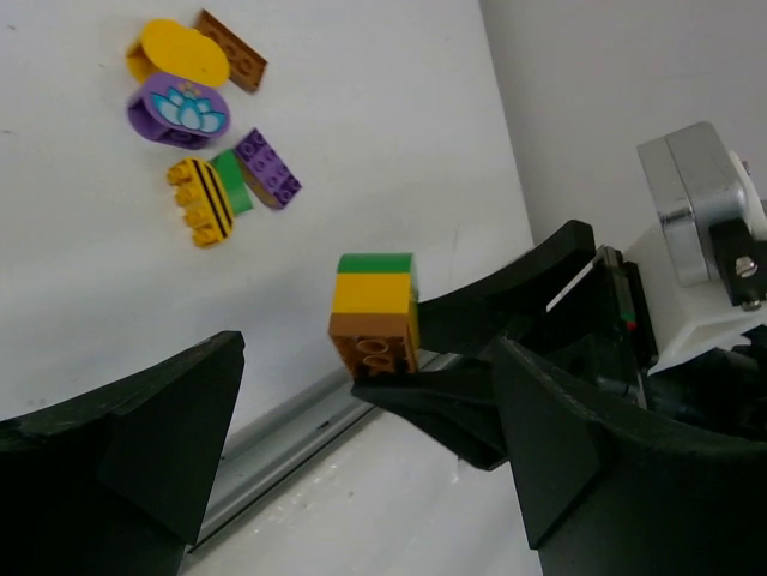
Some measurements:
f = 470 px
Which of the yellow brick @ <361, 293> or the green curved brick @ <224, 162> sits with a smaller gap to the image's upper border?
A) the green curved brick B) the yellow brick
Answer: A)
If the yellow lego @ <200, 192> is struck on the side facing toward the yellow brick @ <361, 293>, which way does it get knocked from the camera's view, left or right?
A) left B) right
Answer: A)
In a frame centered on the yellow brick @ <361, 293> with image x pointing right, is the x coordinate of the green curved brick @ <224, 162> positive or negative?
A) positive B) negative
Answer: B)
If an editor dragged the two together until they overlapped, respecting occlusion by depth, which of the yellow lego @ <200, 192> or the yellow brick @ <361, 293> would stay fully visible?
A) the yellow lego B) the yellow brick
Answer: B)
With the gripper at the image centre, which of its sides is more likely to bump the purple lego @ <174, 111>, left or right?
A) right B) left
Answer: B)
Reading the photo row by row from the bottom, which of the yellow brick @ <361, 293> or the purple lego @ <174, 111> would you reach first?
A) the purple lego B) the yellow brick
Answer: B)
